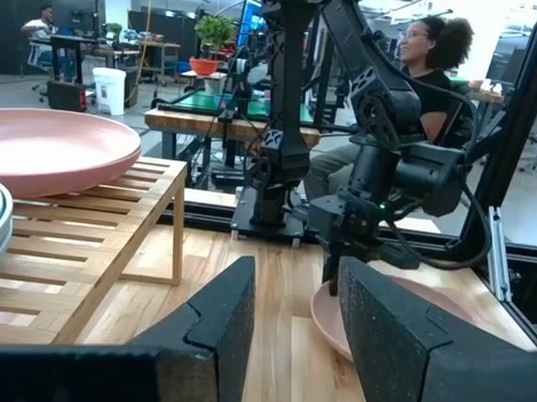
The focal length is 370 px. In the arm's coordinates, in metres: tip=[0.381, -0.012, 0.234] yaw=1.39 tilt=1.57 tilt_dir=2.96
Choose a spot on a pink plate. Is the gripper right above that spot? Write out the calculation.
Pink plate: pixel (53, 152)
Spot straight below the gripper: below the image
Gap right in the image ~ -0.221 m
Gap up in the image ~ 0.263 m
Image right, in the arm's axes = (cos(yaw), sin(yaw)) = (cos(1.39), sin(1.39)) = (0.180, 0.984)
Image up, in the arm's axes = (-sin(yaw), cos(yaw)) = (-0.984, 0.180)
Move = gap right * image right + gap up * image up = -0.221 * (0.180, 0.984) + 0.263 * (-0.984, 0.180) = (-0.299, -0.170) m
Target = tip + move = (0.381, -0.012) + (-0.299, -0.170) = (0.082, -0.182) m
Distance to move = sqrt((-0.299)**2 + (-0.170)**2) = 0.344 m
Lined up (within 0.02 m)? 0.344 >= 0.02, so no
